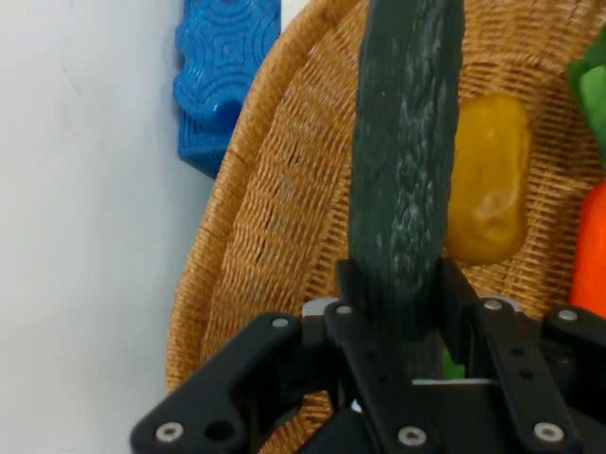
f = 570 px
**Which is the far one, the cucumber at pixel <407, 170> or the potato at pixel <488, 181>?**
The potato

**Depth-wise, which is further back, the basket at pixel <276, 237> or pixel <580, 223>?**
The basket at pixel <276, 237>

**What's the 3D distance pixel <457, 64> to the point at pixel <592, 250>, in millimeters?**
~171 mm

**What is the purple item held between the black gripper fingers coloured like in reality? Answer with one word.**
Green

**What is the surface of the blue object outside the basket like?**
It has a raised pattern of curved lines.

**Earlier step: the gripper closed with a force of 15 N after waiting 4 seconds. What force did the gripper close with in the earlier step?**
15 N

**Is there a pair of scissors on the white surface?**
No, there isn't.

